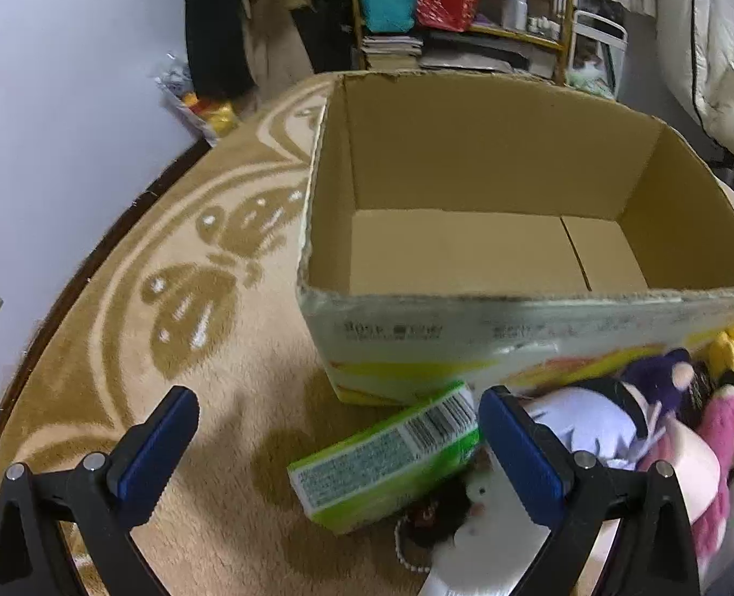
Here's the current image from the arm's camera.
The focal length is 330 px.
[INFO] distance camera to the surface at (536,477): 6.8 cm
[INFO] closer to camera (the surface at (313,328) vs the surface at (330,27)): the surface at (313,328)
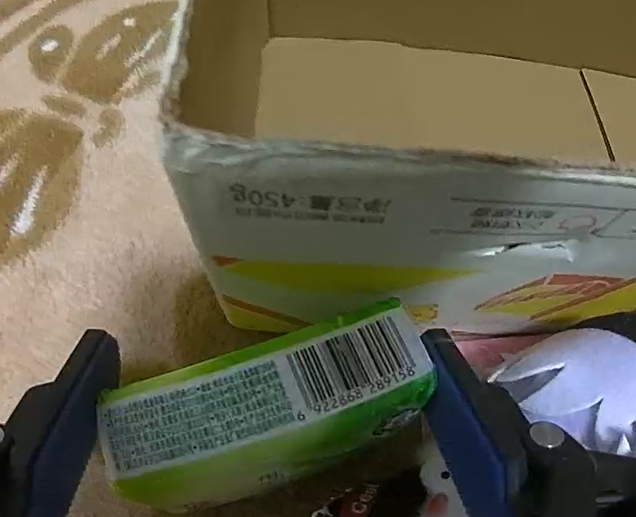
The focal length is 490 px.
[INFO] distance camera to the surface at (426,228): 9.2 cm
[INFO] closer to camera (the surface at (294,100) vs the surface at (184,129)): the surface at (184,129)
